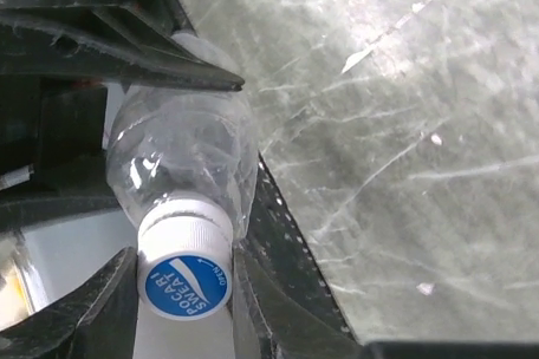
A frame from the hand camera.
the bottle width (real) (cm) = 5
